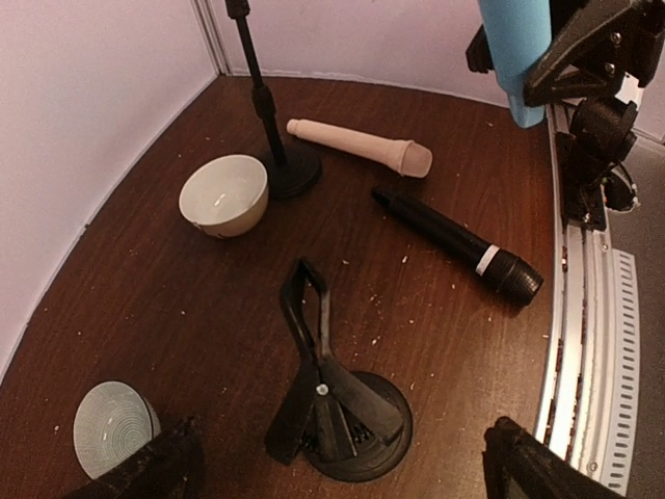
* **distance, fingertips to the smooth blue microphone at x=517, y=25:** 171 millimetres
* **jaw tip to the black microphone at x=502, y=269 distance:** 300 millimetres
